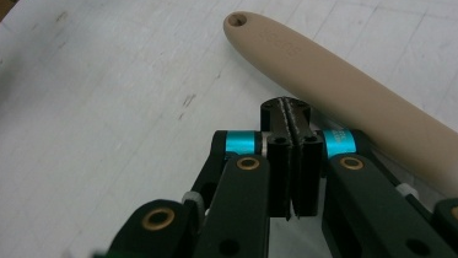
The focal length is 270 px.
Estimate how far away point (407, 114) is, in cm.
7.6
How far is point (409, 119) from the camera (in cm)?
7.5
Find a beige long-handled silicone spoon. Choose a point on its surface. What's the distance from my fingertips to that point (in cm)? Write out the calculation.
Where the fingertips would meet: at (276, 125), depth ≈ 11.2 cm
Beige long-handled silicone spoon: at (436, 154), depth ≈ 7.7 cm
Forward = object depth - fingertip depth = 7.7 - 11.2 = -3.5 cm
Right of the fingertips ≈ 4.4 cm
Down from the fingertips ≈ 0.6 cm
Distance = √(forward² + right² + down²) = √((-3.5)² + 4.4² + 0.6²) = 5.7 cm
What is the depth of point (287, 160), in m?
0.073
